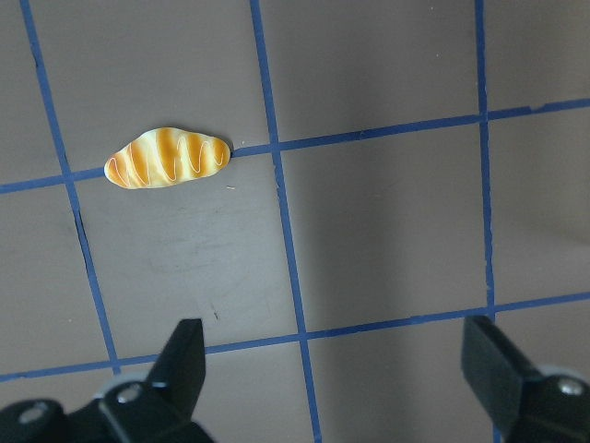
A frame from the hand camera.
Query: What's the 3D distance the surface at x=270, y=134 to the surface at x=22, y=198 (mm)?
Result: 300 mm
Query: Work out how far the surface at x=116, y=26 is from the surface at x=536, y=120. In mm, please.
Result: 480 mm
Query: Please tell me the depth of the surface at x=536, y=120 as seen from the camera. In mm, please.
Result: 497 mm
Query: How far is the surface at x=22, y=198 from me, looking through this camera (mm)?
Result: 502 mm
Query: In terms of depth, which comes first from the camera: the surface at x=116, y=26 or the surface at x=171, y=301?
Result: the surface at x=116, y=26
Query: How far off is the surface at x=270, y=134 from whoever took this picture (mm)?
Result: 493 mm
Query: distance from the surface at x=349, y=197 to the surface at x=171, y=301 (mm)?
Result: 255 mm
